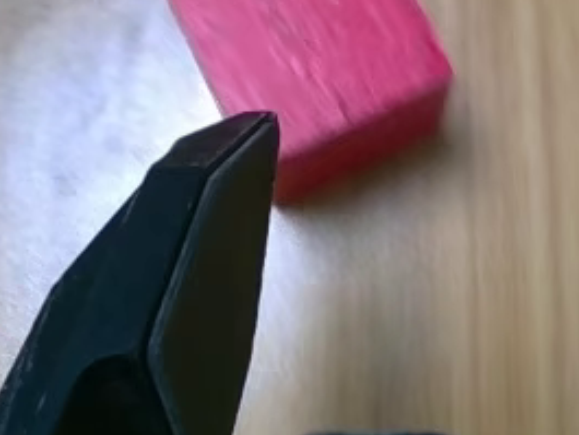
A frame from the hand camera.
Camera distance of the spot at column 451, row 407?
It's roughly 6.6 in from the lens.
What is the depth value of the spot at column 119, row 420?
Maybe 3.4 in.
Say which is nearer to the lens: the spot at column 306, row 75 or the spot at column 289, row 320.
The spot at column 306, row 75 is the nearer one.
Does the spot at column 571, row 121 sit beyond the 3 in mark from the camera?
yes
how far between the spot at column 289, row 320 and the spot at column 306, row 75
About 2.1 in apart.
